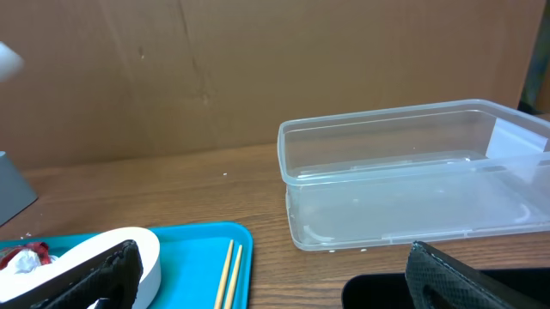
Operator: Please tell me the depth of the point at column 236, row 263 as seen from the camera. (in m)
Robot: 0.323 meters.
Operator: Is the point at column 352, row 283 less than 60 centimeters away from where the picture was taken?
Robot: Yes.
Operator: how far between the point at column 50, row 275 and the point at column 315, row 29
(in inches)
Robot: 21.5 inches.
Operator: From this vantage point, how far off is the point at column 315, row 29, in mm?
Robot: 526 millimeters.
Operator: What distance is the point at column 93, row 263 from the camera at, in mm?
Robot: 74 millimeters.
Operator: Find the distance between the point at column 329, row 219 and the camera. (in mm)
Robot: 323 millimeters.
